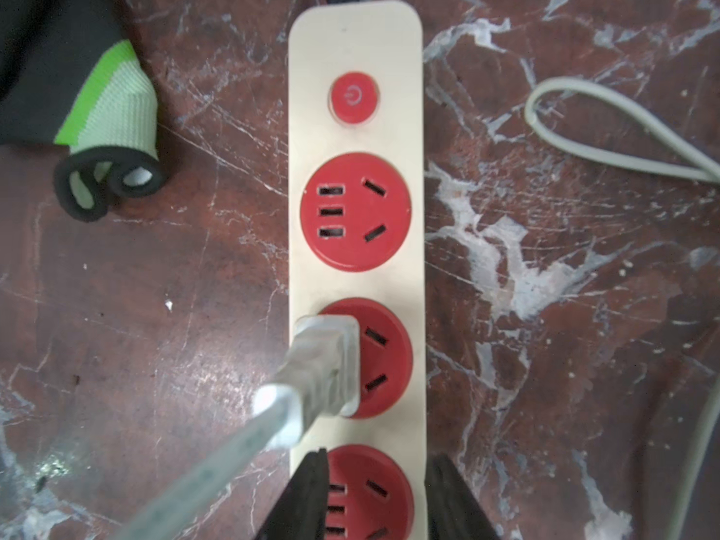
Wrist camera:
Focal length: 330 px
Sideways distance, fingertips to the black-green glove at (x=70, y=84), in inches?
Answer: Left by 5.1 in.
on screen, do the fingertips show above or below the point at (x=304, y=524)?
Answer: Above.
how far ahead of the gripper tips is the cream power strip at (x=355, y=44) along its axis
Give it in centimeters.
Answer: ~6.9 cm.
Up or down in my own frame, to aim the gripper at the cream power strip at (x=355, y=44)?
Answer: Up.
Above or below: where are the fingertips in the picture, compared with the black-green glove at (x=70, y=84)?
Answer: Below.
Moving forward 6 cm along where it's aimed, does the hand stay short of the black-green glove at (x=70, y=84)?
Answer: Yes.
